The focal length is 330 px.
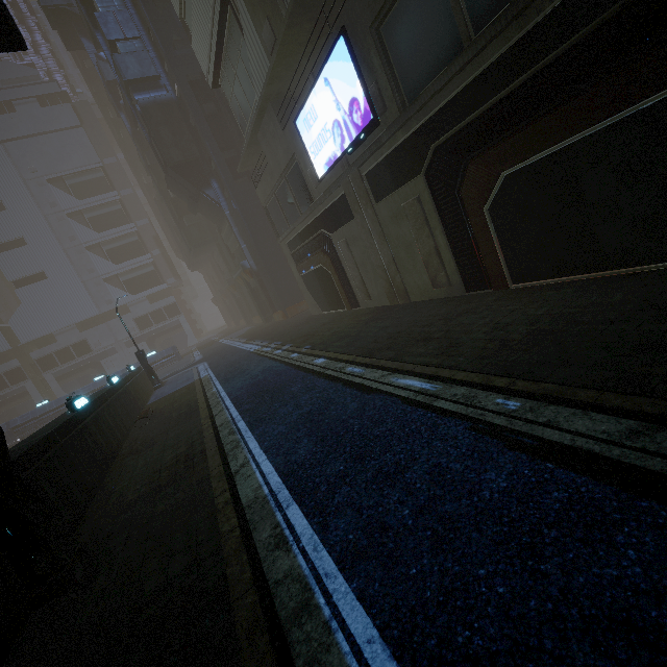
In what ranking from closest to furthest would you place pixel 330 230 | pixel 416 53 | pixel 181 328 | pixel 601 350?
pixel 601 350
pixel 416 53
pixel 330 230
pixel 181 328

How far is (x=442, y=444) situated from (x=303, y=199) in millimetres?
17758

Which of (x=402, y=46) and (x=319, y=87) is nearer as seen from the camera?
(x=402, y=46)

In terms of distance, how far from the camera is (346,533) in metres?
3.93

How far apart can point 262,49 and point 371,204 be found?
384 inches

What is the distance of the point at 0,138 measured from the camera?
176 ft

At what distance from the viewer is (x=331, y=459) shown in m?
5.57

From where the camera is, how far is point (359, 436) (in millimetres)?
5902

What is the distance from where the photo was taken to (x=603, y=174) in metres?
7.16

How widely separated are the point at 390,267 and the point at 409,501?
12.0 meters

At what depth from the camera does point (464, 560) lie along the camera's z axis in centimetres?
304

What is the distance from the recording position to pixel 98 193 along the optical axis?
195 feet

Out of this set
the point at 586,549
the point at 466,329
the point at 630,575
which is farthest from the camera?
the point at 466,329

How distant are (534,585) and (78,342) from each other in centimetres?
7216

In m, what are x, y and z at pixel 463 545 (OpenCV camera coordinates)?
(1.24, 2.02, 3.18)

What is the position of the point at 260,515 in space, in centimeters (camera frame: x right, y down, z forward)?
(-109, 271, 496)

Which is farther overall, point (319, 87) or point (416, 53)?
point (319, 87)

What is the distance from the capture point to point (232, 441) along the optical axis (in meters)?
8.23

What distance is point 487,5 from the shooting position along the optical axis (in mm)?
7699

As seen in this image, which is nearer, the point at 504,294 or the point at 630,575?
the point at 630,575

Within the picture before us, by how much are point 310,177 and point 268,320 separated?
72.5 feet

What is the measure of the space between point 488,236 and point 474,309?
2.29 m

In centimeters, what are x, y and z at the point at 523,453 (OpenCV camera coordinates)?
(224, 142, 393)
